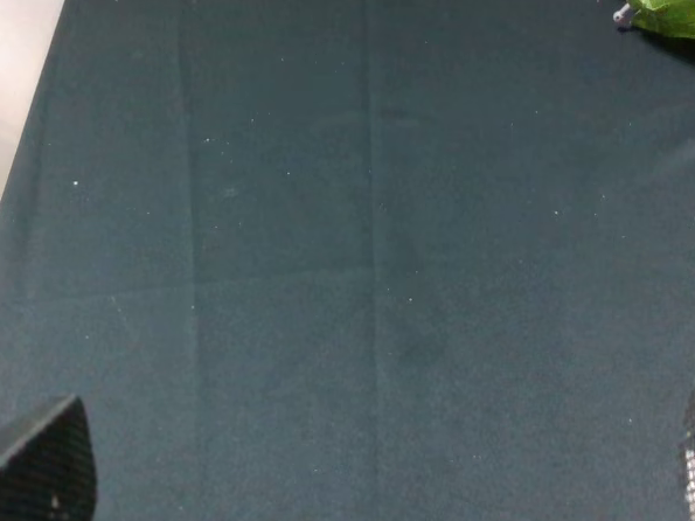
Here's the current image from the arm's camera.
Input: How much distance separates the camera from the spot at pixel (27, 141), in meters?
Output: Approximately 0.461 meters
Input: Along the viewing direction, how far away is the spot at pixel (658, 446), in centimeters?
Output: Approximately 33.8 centimeters
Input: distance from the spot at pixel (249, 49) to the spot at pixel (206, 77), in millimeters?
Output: Approximately 37 millimeters
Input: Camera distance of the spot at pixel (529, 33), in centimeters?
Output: Approximately 48.2 centimeters
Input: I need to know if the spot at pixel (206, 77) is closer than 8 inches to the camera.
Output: Nope
